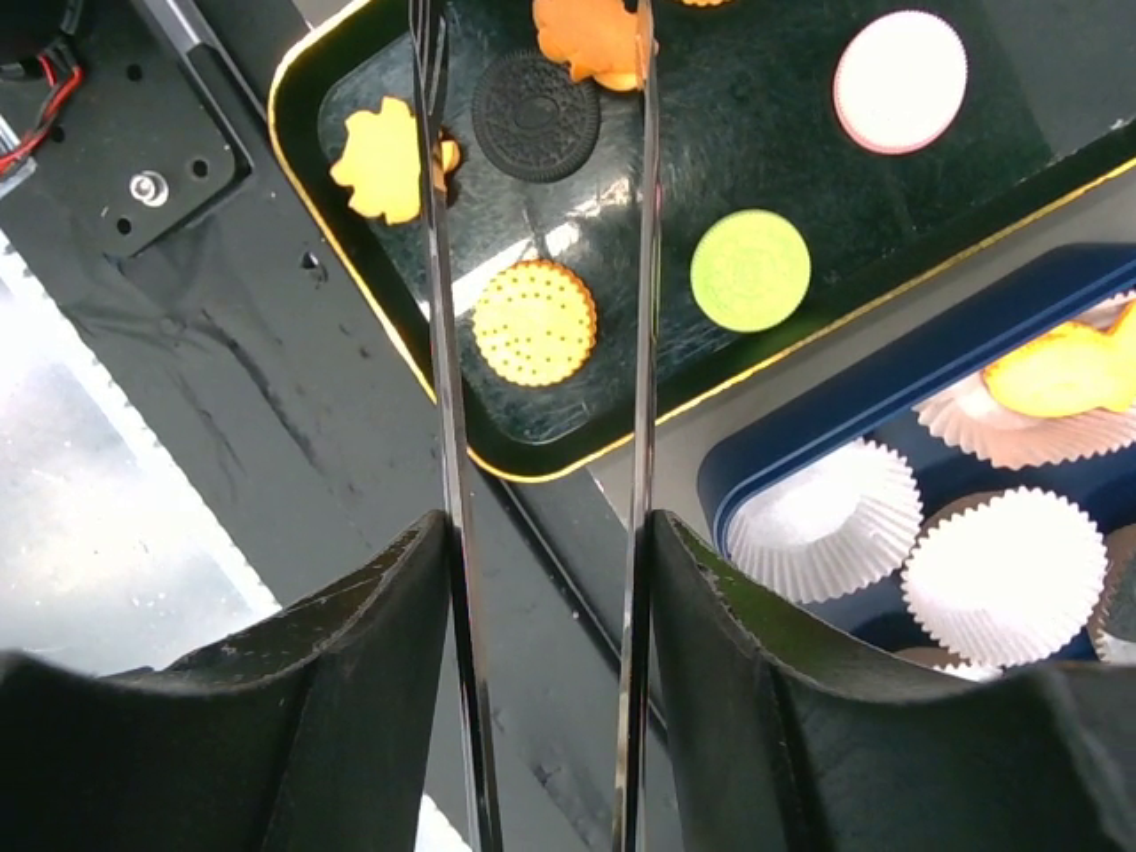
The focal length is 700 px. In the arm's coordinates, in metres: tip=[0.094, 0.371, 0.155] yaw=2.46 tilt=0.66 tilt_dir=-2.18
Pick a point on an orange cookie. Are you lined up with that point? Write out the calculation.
Orange cookie: at (535, 315)
Spot straight below the gripper: (574, 408)
Offset right in the image ≈ -0.015 m
Offset up in the image ≈ 0.039 m
Image right, in the arm's axes = (cos(yaw), sin(yaw)) = (cos(2.46), sin(2.46)) = (-0.777, 0.630)
Image up, in the arm's axes = (-sin(yaw), cos(yaw)) = (-0.630, -0.777)
Move = offset right × image right + offset up × image up = -0.015 × (-0.777, 0.630) + 0.039 × (-0.630, -0.777) = (-0.013, -0.040) m
Target = tip + move = (0.094, 0.371) + (-0.013, -0.040) = (0.081, 0.331) m
Length of the move = √((-0.013)² + (-0.040)²) = 0.042 m
Lined up (within 0.02 m)? 0.042 ≥ 0.02, so no
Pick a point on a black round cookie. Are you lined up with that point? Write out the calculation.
Black round cookie: at (535, 116)
Spot straight below the gripper: (574, 408)
Offset right in the image ≈ -0.014 m
Offset up in the image ≈ 0.110 m
Image right, in the arm's axes = (cos(yaw), sin(yaw)) = (cos(2.46), sin(2.46)) = (-0.777, 0.630)
Image up, in the arm's axes = (-sin(yaw), cos(yaw)) = (-0.630, -0.777)
Move = offset right × image right + offset up × image up = -0.014 × (-0.777, 0.630) + 0.110 × (-0.630, -0.777) = (-0.058, -0.094) m
Target = tip + move = (0.094, 0.371) + (-0.058, -0.094) = (0.036, 0.277) m
Length of the move = √((-0.058)² + (-0.094)²) = 0.110 m
Lined up (within 0.02 m)? 0.110 ≥ 0.02, so no
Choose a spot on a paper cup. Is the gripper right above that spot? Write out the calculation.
Paper cup: at (1003, 581)
Spot straight below the gripper: (574, 408)
Offset right in the image ≈ 0.169 m
Offset up in the image ≈ -0.060 m
Image right, in the arm's axes = (cos(yaw), sin(yaw)) = (cos(2.46), sin(2.46)) = (-0.777, 0.630)
Image up, in the arm's axes = (-sin(yaw), cos(yaw)) = (-0.630, -0.777)
Move = offset right × image right + offset up × image up = 0.169 × (-0.777, 0.630) + (-0.060) × (-0.630, -0.777) = (-0.094, 0.153) m
Target = tip + move = (0.094, 0.371) + (-0.094, 0.153) = (0.000, 0.524) m
Length of the move = √((-0.094)² + 0.153²) = 0.180 m
Lined up (within 0.02 m)? 0.180 ≥ 0.02, so no
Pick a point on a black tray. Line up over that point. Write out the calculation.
Black tray: at (1042, 132)
Spot straight below the gripper: (574, 408)
Offset right in the image ≈ 0.170 m
Offset up in the image ≈ 0.107 m
Image right, in the arm's axes = (cos(yaw), sin(yaw)) = (cos(2.46), sin(2.46)) = (-0.777, 0.630)
Image up, in the arm's axes = (-sin(yaw), cos(yaw)) = (-0.630, -0.777)
Move = offset right × image right + offset up × image up = 0.170 × (-0.777, 0.630) + 0.107 × (-0.630, -0.777) = (-0.200, 0.024) m
Target = tip + move = (0.094, 0.371) + (-0.200, 0.024) = (-0.106, 0.395) m
Length of the move = √((-0.200)² + 0.024²) = 0.201 m
Lined up to begin with (within 0.02 m)? 0.201 ≥ 0.02, so no
